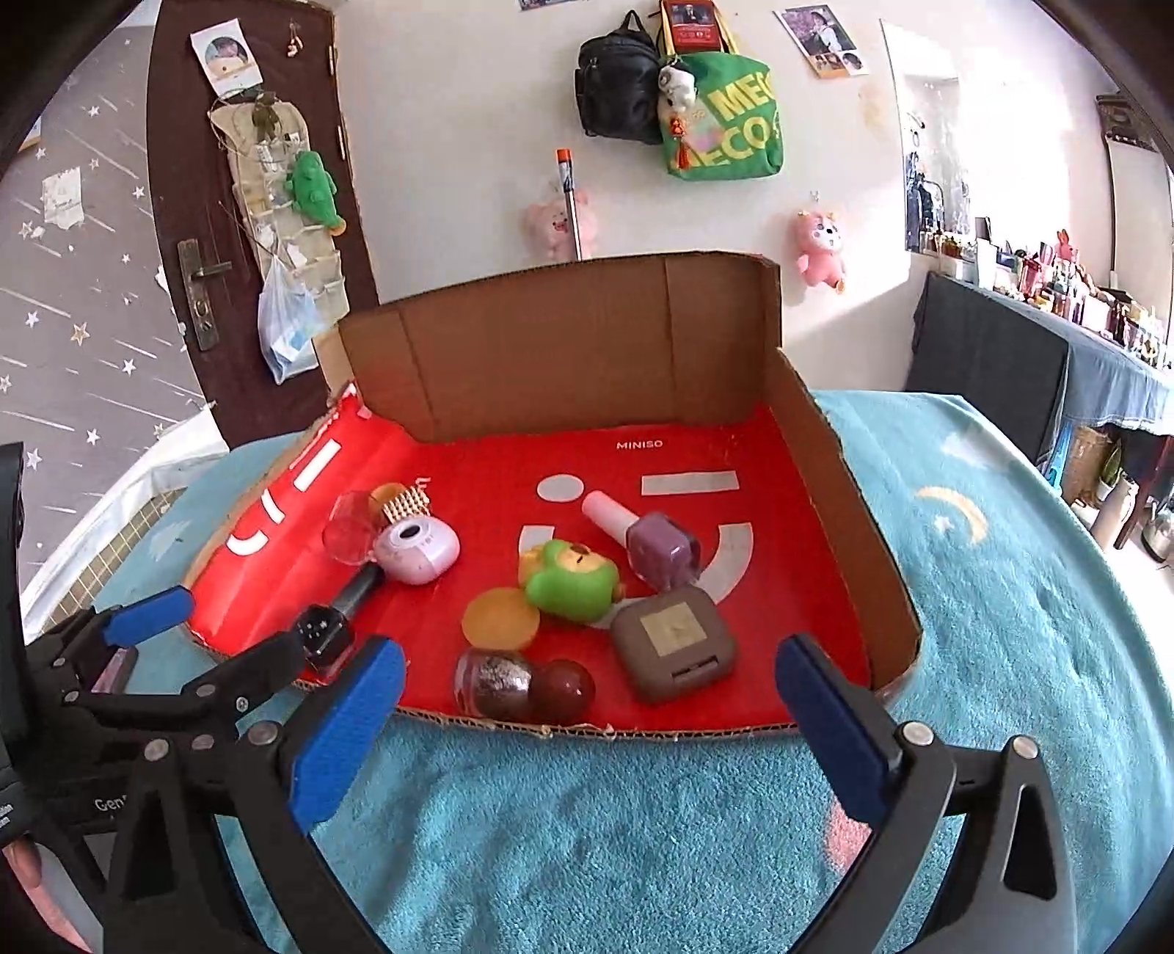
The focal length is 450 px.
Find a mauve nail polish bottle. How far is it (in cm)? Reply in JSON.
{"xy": [662, 551], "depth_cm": 20.6}
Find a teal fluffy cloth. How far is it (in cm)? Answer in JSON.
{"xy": [462, 839], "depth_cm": 13.9}
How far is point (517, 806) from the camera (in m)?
0.150
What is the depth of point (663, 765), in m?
0.157
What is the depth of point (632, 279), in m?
0.287
